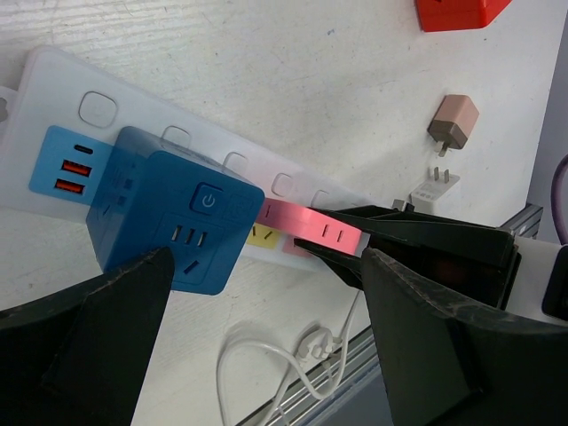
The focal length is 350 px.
1. From the camera's view, can you rule out the white charger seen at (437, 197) being to the left of the white power strip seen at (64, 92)?
Yes
2. If a flashlight at the white power strip were aimed straight at the white charger, which way across the photo would its beam point, right or left?
Right
3. Using a camera frame where z increases straight out from the lens, is the z value of the white charger larger than that of the white power strip?
Yes
